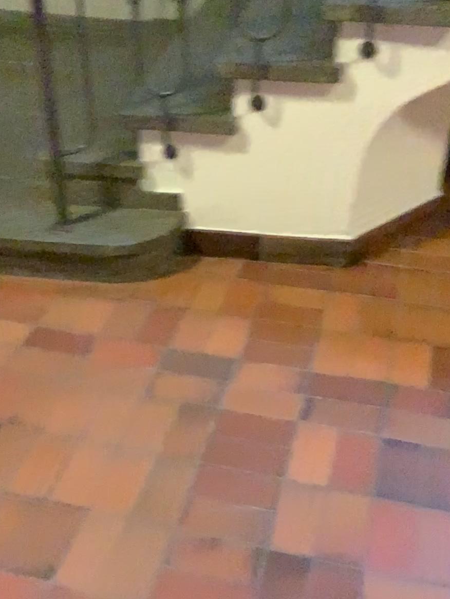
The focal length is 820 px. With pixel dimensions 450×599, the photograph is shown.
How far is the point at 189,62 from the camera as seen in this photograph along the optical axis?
295cm

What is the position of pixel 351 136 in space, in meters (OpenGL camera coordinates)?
(0.37, 0.48, -2.43)

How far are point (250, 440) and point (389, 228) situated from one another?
1.17m

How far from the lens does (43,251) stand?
8.35 ft

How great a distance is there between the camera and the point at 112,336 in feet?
7.67

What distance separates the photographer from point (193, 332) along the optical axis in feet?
7.72

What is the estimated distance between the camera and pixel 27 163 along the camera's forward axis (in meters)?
2.92

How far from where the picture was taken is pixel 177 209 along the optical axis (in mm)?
2620

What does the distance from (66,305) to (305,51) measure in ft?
3.48

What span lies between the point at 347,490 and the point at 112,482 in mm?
538

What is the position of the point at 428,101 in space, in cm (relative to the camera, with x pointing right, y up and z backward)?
(62, 61, -254)

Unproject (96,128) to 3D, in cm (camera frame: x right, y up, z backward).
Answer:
(-44, 59, -279)

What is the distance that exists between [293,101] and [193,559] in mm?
1345

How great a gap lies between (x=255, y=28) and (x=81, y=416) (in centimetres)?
169

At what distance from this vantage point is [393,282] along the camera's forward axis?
2.58 metres

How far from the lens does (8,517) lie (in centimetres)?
177

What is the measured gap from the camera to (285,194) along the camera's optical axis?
2.58 metres
